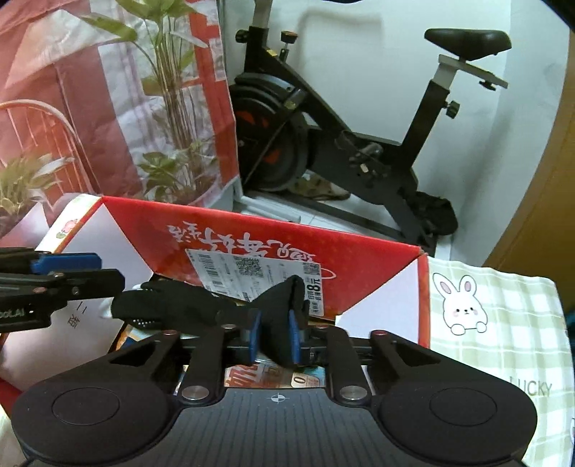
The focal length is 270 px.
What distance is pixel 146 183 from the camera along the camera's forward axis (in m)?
0.672

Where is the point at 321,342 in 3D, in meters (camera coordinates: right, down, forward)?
(0.017, 0.033, 0.093)

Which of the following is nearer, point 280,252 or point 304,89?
point 280,252

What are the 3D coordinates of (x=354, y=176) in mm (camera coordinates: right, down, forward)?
(284, -271, 915)

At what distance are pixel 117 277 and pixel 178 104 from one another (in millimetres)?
667

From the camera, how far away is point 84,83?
382mm

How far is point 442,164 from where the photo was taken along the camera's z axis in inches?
35.99

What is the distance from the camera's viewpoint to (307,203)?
1.184 meters

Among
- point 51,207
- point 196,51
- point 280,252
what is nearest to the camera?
point 280,252

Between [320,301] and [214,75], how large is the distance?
0.767 m

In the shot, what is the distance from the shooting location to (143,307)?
21.0 cm

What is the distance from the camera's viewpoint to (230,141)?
876mm

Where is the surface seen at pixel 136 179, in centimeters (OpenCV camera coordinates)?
(-37.4, -19.5, 63.7)

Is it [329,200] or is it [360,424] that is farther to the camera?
[329,200]

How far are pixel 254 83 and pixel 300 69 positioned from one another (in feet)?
0.992

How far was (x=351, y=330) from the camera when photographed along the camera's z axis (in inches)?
8.41

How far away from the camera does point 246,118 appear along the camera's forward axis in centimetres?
91.8

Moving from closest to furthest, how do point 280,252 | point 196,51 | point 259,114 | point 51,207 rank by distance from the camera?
point 280,252 → point 51,207 → point 196,51 → point 259,114

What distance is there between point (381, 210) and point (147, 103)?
100.4 cm

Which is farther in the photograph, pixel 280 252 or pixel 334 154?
pixel 334 154

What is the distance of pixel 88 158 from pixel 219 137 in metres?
0.448

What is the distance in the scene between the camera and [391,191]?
0.857m

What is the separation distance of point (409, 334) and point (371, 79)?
1.030 meters
